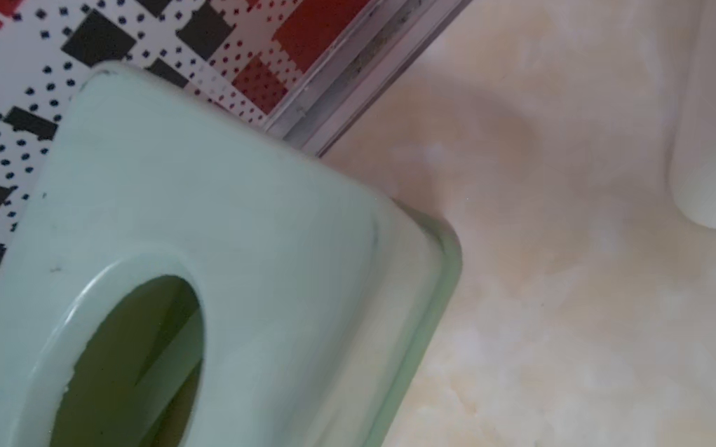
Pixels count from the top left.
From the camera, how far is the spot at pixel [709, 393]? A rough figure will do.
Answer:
18 centimetres from the camera.
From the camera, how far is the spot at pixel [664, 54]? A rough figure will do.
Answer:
20 centimetres from the camera.
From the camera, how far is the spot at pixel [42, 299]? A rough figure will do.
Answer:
15 centimetres from the camera.
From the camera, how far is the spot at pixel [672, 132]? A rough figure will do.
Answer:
20 centimetres from the camera.
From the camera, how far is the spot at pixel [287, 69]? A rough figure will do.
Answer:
28 centimetres from the camera.
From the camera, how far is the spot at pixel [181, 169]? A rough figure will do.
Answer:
14 centimetres from the camera.
